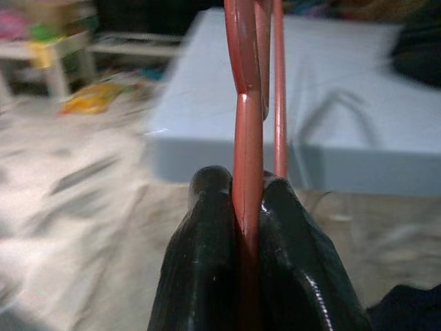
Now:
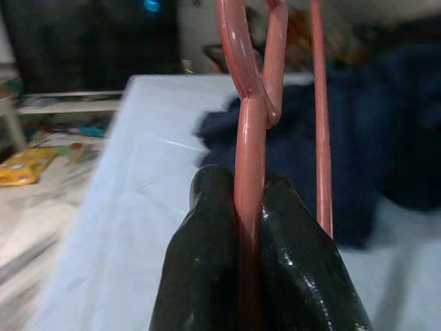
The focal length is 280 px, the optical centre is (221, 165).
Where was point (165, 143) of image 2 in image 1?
hidden
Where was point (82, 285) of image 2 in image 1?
[175, 86]
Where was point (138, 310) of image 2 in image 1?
[212, 98]
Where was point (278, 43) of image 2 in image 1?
moved
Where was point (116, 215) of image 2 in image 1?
[194, 66]
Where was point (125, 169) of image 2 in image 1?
[199, 49]
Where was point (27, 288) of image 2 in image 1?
[94, 190]
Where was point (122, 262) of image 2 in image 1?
[200, 82]
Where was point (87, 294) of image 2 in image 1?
[179, 89]
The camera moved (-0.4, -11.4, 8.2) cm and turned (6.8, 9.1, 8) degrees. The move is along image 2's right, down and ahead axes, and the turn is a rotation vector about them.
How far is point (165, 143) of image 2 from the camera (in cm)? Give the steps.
Match in image 1: hidden, so can't triangulate
Estimated depth ≈ 39.9 cm
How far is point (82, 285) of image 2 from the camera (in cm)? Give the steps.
Match in image 1: (175, 86)
Lens distortion: small
Corrected for the turn = (175, 86) rotated by (-6.8, -9.1, -8) degrees = (121, 129)
Parallax in y = 129 - 285 = -156 px
Pixels from centre = 129 - 165 = -36 px
Depth = (focal length · move down - pixels from centre · move ahead) / parallax = (280 · (-11.4) - (-36) · 8.2) / (-156) = (-3192 - (-295.2)) / (-156) = -2896.8 / (-156) = 18.6 cm
